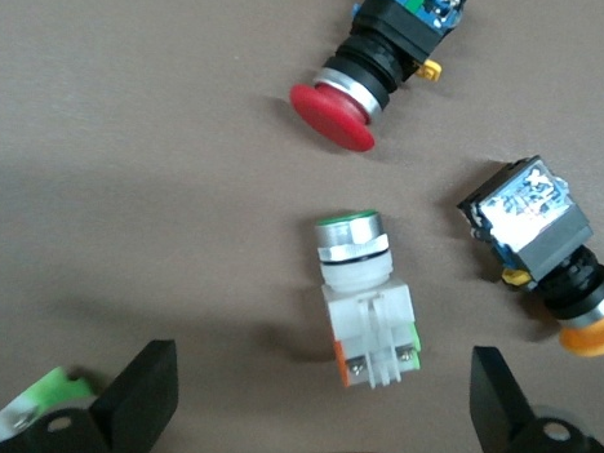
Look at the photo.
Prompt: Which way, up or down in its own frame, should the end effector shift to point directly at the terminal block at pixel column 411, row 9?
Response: up

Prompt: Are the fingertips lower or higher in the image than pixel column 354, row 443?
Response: higher

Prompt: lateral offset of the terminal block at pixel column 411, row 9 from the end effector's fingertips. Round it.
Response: 3 centimeters to the right

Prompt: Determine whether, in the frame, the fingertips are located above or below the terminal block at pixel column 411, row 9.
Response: below

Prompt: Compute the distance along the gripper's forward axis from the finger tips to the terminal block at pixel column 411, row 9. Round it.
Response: 3 centimeters

